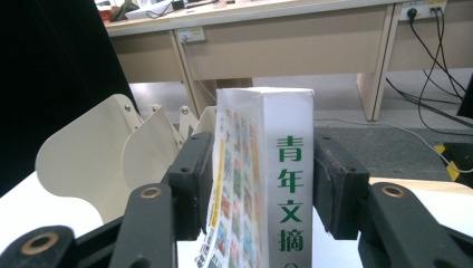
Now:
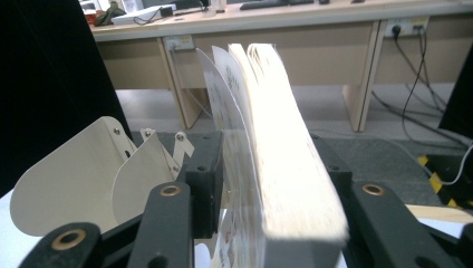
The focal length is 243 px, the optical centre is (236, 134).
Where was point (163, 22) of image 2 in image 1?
[175, 15]
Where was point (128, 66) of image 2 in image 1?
[142, 59]
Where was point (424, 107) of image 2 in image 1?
[442, 94]
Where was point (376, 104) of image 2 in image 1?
[391, 92]
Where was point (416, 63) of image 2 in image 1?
[433, 47]
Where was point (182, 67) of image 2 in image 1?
[194, 59]
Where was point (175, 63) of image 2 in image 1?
[187, 55]
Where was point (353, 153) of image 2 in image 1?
[366, 142]
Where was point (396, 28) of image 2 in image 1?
[411, 11]
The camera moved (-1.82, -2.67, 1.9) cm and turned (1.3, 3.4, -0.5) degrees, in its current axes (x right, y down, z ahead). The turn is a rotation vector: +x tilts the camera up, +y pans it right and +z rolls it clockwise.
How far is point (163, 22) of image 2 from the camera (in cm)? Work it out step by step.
Same point in image 1: (175, 15)
Lens distortion: small
With the camera's turn undone = (175, 15) rotated by (-1.3, -3.4, 0.5) degrees = (161, 19)
Shift in y = 19 - 22 = -3 px, too small to triangulate
Depth by eye ≈ 144.8 cm
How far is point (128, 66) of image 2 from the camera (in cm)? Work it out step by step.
Same point in image 1: (142, 59)
Lens distortion: small
With the camera's turn undone = (142, 59) rotated by (-1.3, -3.4, 0.5) degrees = (126, 62)
Shift in y = 62 - 66 = -4 px, too small to triangulate
Depth by eye ≈ 160.1 cm
